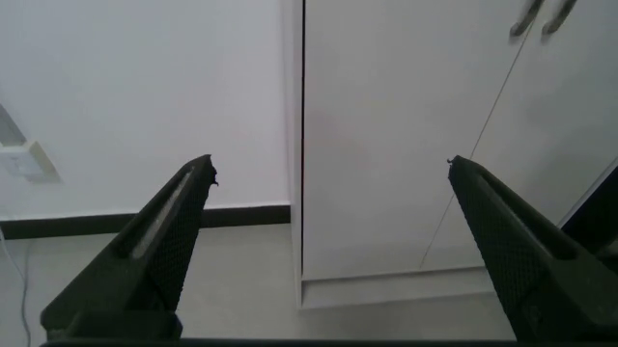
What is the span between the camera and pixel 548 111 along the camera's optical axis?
0.337 m

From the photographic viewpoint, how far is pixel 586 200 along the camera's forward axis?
439mm

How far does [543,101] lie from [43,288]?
2.820ft

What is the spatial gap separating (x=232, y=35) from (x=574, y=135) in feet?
1.522

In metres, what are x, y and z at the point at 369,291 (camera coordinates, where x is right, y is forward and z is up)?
(0.121, 0.610, -0.223)

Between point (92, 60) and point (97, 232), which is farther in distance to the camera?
point (97, 232)

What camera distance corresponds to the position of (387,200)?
15.88 inches

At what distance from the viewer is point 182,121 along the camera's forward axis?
0.540 metres

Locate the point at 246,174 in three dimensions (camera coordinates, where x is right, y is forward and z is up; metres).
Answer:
(-0.120, 0.627, 0.004)

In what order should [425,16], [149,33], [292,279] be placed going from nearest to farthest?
[425,16]
[149,33]
[292,279]

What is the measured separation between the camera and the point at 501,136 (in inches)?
13.90

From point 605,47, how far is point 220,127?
1.671 feet

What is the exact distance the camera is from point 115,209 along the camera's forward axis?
64.4cm

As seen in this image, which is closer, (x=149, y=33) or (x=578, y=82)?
(x=578, y=82)

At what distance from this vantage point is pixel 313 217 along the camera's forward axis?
40.4cm

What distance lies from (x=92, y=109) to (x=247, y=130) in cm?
25.2

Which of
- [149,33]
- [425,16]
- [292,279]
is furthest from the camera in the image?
[292,279]

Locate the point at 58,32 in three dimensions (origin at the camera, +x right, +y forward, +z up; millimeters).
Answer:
(-350, 439, 204)

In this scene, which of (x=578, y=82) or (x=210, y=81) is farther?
(x=210, y=81)

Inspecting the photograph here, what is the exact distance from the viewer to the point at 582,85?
32.1 centimetres

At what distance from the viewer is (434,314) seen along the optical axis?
598 mm

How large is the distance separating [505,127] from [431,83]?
0.116 meters

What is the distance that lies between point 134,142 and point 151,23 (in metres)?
0.209
